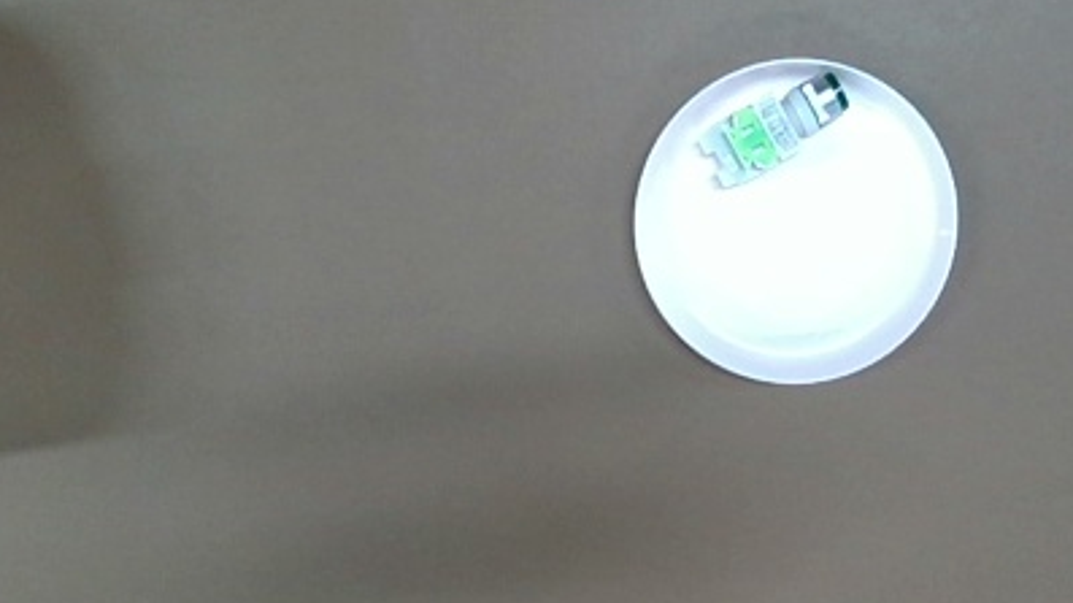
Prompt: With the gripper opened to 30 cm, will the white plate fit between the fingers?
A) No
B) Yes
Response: B

